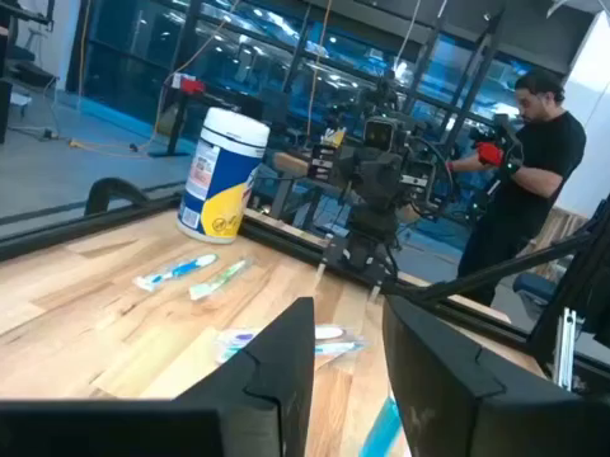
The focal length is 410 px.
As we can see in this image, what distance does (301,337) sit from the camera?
0.263ft

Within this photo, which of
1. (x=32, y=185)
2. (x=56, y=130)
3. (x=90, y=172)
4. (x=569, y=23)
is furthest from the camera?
(x=56, y=130)

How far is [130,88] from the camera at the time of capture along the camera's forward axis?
481.1cm

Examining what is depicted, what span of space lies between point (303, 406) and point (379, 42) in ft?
14.536

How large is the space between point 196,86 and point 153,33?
3.146 ft

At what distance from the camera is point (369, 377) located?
48.4cm

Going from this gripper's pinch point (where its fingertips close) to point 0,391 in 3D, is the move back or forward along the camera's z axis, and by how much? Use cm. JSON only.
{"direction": "forward", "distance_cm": 19.4}

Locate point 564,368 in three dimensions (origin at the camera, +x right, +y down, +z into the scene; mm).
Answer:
(416, 225, 640)

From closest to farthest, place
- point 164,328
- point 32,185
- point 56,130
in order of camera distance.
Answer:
point 164,328 < point 32,185 < point 56,130

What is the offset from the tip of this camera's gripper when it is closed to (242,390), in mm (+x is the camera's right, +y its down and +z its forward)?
(-22, 3, -50)

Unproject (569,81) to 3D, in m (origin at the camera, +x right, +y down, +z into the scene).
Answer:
(2.472, -1.370, 3.752)

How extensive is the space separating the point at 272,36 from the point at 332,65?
0.704 m

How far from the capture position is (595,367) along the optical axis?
72.7cm

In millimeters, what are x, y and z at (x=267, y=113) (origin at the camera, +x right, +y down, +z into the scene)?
(-396, -1220, 4392)

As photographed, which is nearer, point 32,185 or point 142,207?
point 142,207

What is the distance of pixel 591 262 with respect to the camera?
2.191 feet

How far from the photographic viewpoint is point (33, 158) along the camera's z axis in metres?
3.238

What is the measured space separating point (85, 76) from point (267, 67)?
7.447ft

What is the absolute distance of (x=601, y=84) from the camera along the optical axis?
369.4 cm

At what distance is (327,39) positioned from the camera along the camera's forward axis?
162.56 inches

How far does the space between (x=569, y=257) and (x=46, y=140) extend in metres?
4.228

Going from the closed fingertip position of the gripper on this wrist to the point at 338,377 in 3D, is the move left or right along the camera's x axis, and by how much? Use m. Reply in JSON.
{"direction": "right", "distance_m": 0.025}

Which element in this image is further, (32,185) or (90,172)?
(90,172)

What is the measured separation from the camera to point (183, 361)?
40.2 cm

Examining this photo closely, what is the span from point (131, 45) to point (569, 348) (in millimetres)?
5233

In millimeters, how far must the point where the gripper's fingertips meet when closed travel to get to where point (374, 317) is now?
561
